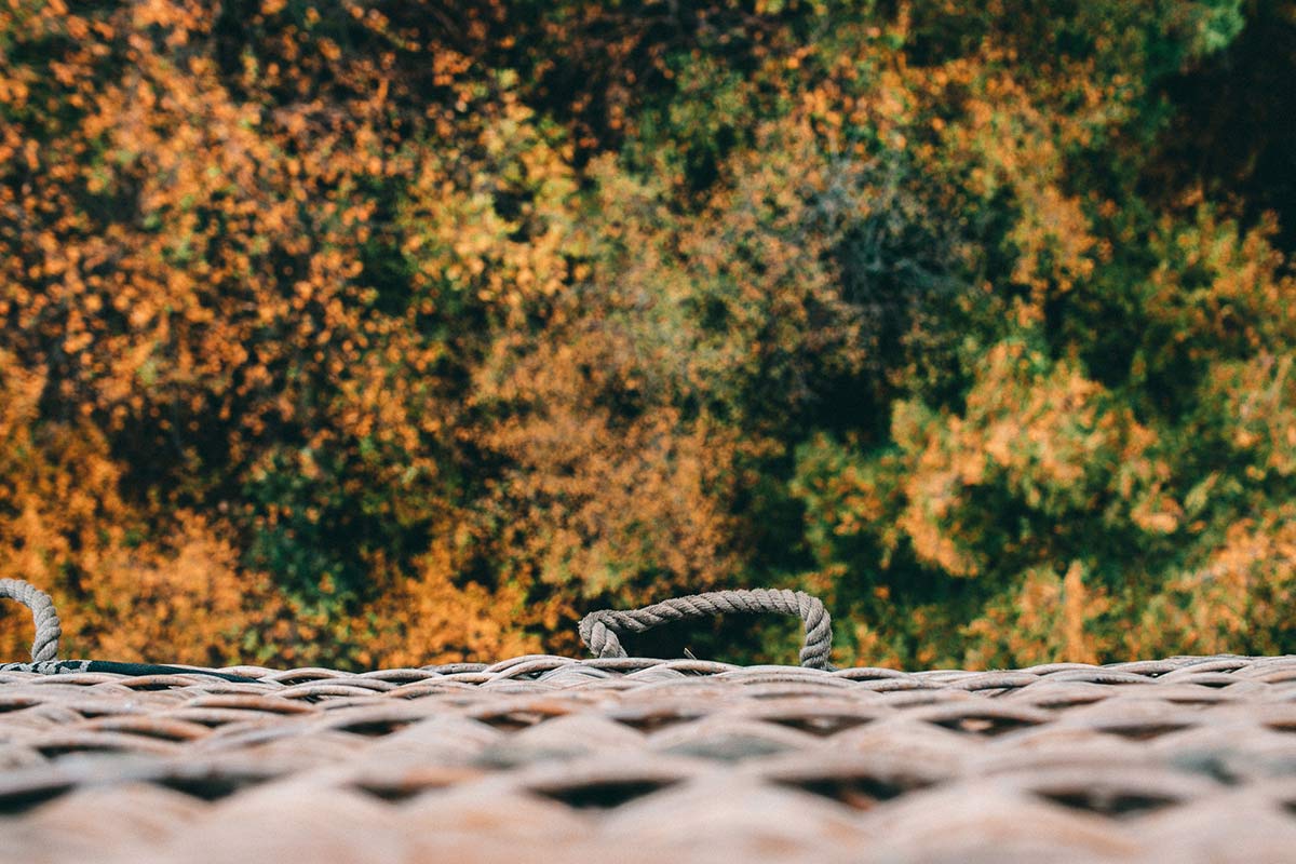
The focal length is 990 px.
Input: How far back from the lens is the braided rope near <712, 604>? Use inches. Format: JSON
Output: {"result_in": 27.3}
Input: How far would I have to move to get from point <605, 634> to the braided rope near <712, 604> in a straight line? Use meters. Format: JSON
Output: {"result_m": 0.078}
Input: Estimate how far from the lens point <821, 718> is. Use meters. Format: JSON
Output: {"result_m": 0.458}
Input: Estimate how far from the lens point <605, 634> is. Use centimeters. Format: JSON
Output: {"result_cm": 69.4}
